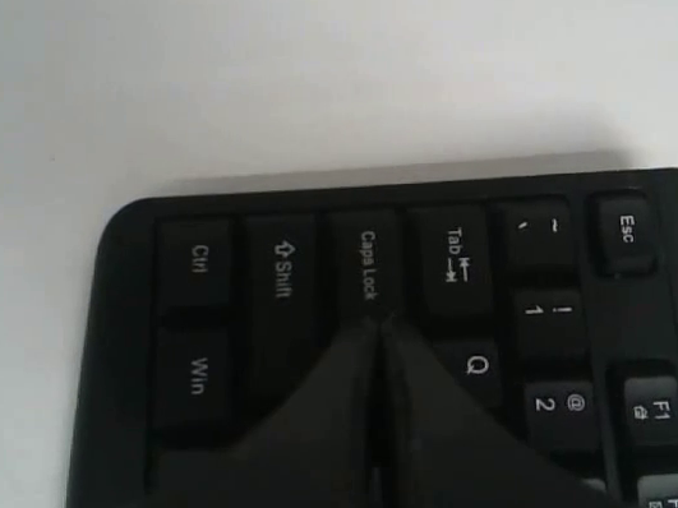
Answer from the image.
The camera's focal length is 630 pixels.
1. Which way is the keyboard at 195,379 from the fingertips, left or right, and how far? (in m) Roughly is fine. Answer in JSON. Count right as positive.
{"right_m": -0.04}
2. Estimate the distance from the camera to the keyboard at 195,379. (in m) Roughly is fine. Answer in JSON.
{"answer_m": 0.13}
